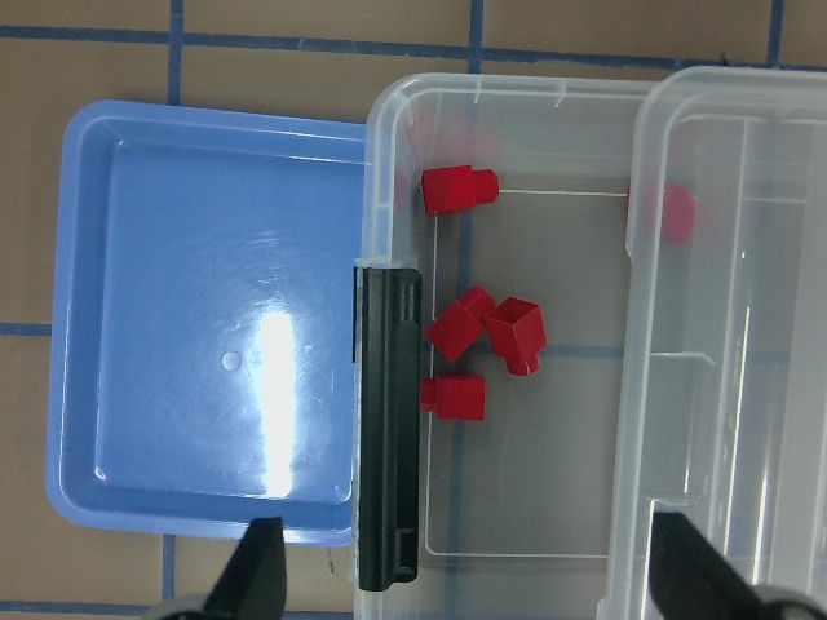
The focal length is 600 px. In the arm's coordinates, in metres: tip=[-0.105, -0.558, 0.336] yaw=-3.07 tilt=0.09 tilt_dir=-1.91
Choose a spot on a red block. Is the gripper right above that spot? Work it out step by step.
Red block: pixel (455, 397)
Spot straight below the gripper: (421, 370)
Gap right in the image ≈ 0.024 m
Gap up in the image ≈ -0.017 m
Image right, in the arm's axes = (cos(yaw), sin(yaw)) = (cos(-3.07), sin(-3.07)) = (-0.997, -0.072)
Image up, in the arm's axes = (-sin(yaw), cos(yaw)) = (0.072, -0.997)
Move = gap right · image right + gap up · image up = 0.024 · (-0.997, -0.072) + (-0.017) · (0.072, -0.997) = (-0.025, 0.015) m
Goal = tip + move = (-0.105, -0.558) + (-0.025, 0.015) = (-0.130, -0.543) m
Length of the move = √((-0.025)² + 0.015²) = 0.029 m
Lined up (within 0.02 m)? 0.029 ≥ 0.02, so no
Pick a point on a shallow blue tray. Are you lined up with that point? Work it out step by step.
Shallow blue tray: pixel (202, 394)
Spot straight below the gripper: (421, 370)
Gap right in the image ≈ -0.181 m
Gap up in the image ≈ -0.016 m
Image right, in the arm's axes = (cos(yaw), sin(yaw)) = (cos(-3.07), sin(-3.07)) = (-0.997, -0.072)
Image up, in the arm's axes = (-sin(yaw), cos(yaw)) = (0.072, -0.997)
Move = gap right · image right + gap up · image up = -0.181 · (-0.997, -0.072) + (-0.016) · (0.072, -0.997) = (0.179, 0.029) m
Goal = tip + move = (-0.105, -0.558) + (0.179, 0.029) = (0.074, -0.529) m
Length of the move = √(0.179² + 0.029²) = 0.181 m
Lined up (within 0.02 m)? 0.181 ≥ 0.02, so no
